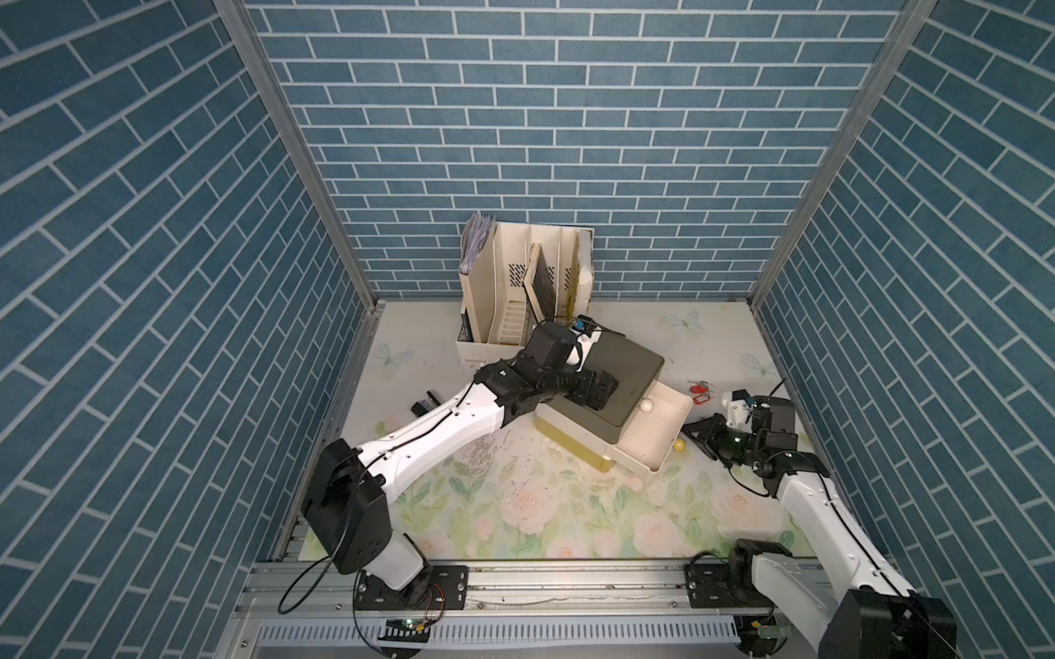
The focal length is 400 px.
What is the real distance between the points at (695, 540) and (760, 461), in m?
0.289
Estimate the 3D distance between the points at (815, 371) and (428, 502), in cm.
97.1
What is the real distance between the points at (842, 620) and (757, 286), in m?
0.986
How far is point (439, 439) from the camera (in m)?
0.487
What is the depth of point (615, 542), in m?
0.813
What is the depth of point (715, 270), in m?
1.196
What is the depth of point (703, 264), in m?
1.178
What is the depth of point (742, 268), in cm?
119.0
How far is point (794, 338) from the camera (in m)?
1.093
